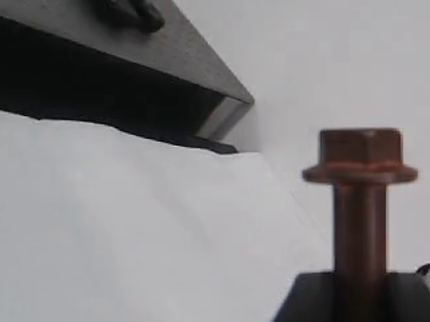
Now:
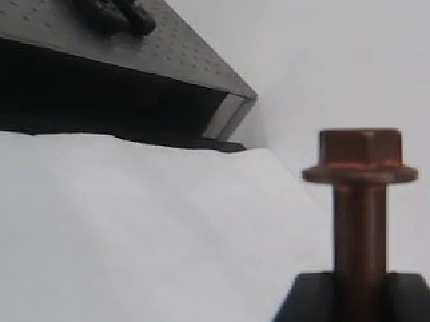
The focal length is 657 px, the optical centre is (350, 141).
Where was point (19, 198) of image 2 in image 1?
[22, 179]
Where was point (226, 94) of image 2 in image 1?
[224, 96]
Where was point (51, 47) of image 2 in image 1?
[64, 36]
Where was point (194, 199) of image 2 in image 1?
[187, 197]
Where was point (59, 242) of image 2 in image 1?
[57, 226]
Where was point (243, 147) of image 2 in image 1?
[236, 150]
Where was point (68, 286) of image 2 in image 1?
[64, 269]
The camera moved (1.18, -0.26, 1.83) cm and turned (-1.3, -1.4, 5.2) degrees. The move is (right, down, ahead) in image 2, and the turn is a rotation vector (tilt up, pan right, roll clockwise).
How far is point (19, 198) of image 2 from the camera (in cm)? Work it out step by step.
Same point in image 1: (22, 179)
Lens distortion: small
Corrected for the turn = (22, 179) rotated by (1.3, 1.4, -5.2) degrees = (46, 192)
Disparity in x = 46 - 19 = 27 px
Pixels from centre = 46 - 350 = -304 px
Depth = (focal length * move right - pixels from centre * move ahead) / disparity = (657 * 1.18 - (-304) * 1.83) / 27 = (775.26 - (-556.32)) / 27 = 1331.58 / 27 = 49.3 cm
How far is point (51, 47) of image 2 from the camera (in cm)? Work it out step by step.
Same point in image 1: (64, 36)
Lens distortion: small
Corrected for the turn = (64, 36) rotated by (1.3, 1.4, -5.2) degrees = (73, 47)
Disparity in x = 73 - 51 = 22 px
Pixels from centre = 73 - 350 = -277 px
Depth = (focal length * move right - pixels from centre * move ahead) / disparity = (657 * 1.18 - (-277) * 1.83) / 22 = (775.26 - (-506.91)) / 22 = 1282.17 / 22 = 58.3 cm
